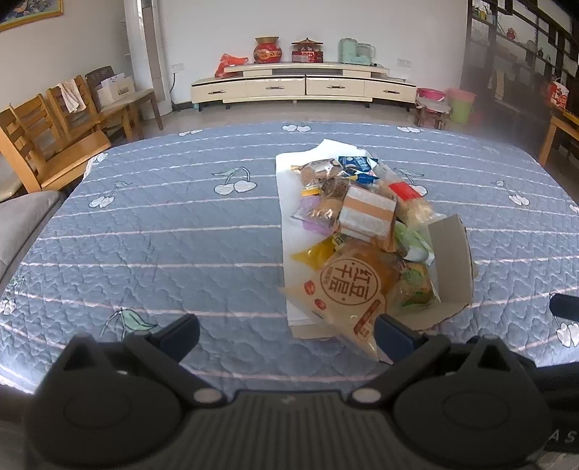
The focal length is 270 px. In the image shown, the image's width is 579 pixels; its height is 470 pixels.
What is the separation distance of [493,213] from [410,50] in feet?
8.832

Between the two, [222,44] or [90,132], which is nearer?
[90,132]

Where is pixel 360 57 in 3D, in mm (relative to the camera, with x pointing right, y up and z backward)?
(687, 1887, -2024)

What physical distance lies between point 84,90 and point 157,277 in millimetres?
2183

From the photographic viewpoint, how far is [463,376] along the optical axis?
0.061 meters

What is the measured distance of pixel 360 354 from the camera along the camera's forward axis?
8.50 inches

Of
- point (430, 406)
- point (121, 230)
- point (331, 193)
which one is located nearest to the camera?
point (430, 406)

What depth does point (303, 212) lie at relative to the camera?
0.317m

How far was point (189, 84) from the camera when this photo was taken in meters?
2.379

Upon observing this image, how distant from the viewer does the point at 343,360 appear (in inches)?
8.42

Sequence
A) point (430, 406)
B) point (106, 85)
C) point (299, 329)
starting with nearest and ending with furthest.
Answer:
1. point (430, 406)
2. point (299, 329)
3. point (106, 85)

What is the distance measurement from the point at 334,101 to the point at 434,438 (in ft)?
9.425

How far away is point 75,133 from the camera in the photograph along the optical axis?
4.016 feet

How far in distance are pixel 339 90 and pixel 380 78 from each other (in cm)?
45.7

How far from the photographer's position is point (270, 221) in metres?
0.342

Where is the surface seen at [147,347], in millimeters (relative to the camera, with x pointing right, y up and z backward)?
(-47, -31, -78)

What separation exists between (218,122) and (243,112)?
11.99 inches

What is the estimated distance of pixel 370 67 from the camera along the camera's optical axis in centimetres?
202.7

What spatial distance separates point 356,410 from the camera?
0.055 m

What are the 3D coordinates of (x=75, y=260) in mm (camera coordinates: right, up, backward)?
(-310, -8, -306)

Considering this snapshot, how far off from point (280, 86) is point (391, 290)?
8.483ft

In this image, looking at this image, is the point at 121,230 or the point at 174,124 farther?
the point at 174,124

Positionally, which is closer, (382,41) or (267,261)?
(267,261)
